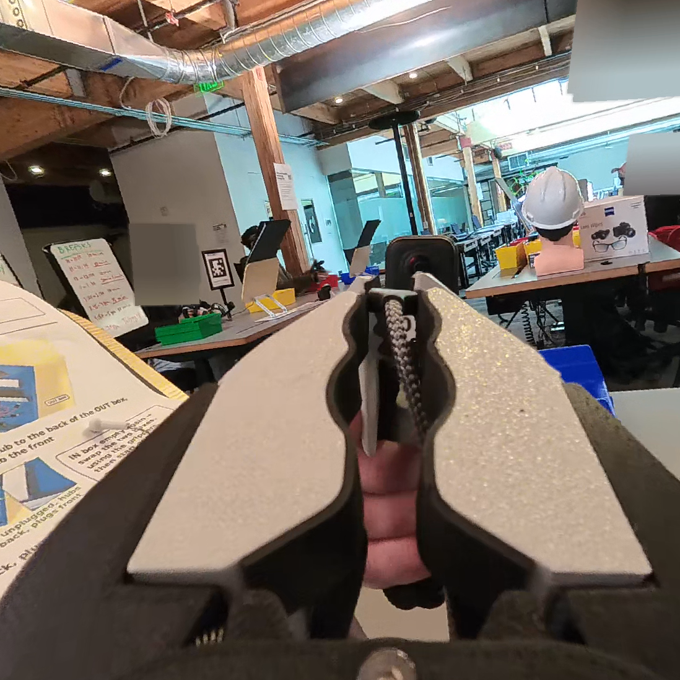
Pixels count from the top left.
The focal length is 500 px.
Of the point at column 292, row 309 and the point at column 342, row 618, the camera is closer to the point at column 342, row 618.
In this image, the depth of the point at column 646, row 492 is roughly 6.8 cm.
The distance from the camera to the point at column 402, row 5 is 361.4 cm.
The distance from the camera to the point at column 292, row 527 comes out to 6.9 cm.
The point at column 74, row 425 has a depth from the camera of 34.8 cm.
